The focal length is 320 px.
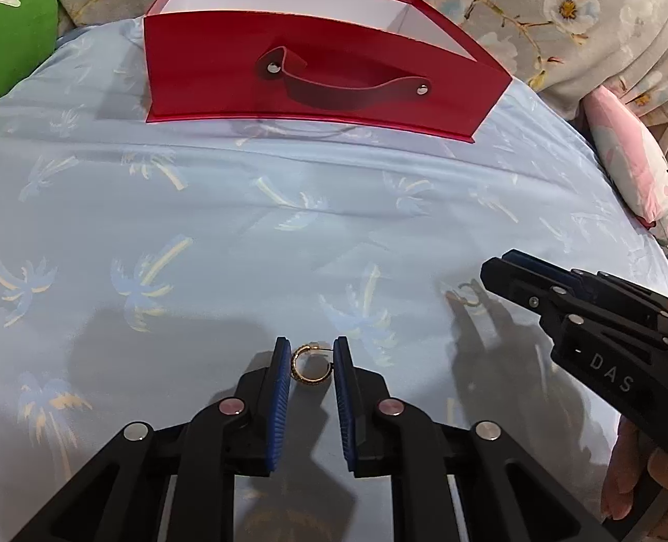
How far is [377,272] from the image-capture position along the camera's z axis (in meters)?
0.17

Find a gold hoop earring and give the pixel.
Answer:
(310, 365)

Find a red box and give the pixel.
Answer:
(310,82)

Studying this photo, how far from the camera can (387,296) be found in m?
0.17

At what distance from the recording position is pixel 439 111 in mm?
271

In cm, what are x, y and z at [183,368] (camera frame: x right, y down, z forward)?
(-6.1, 4.1, 11.7)

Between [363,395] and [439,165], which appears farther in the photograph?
[439,165]

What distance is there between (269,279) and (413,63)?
0.21m

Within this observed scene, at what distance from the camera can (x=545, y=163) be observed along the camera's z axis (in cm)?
37.6

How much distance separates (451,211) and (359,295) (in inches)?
4.47

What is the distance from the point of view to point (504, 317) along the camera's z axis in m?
0.18

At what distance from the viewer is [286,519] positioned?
9.4 centimetres

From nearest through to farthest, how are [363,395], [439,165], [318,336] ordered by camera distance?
[363,395], [318,336], [439,165]

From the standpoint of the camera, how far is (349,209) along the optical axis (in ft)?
0.64

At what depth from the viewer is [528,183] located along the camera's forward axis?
0.30 metres

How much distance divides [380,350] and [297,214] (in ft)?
0.29

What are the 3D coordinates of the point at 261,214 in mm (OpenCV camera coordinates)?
(-41, -32, 174)

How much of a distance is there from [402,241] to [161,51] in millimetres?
211

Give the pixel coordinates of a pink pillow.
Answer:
(631, 170)

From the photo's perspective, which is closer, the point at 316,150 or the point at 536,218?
the point at 316,150
